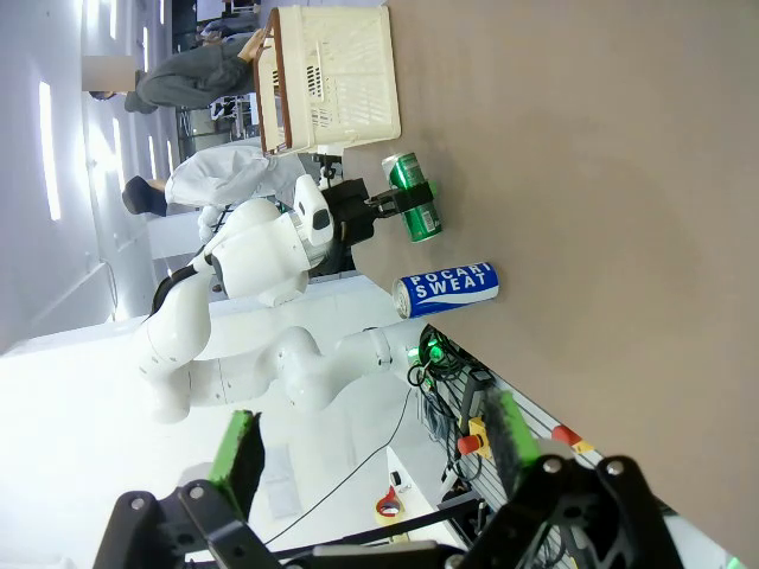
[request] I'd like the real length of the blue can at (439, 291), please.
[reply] ~138 mm.
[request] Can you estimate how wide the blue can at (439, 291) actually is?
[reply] ~47 mm.
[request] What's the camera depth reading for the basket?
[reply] ~626 mm.
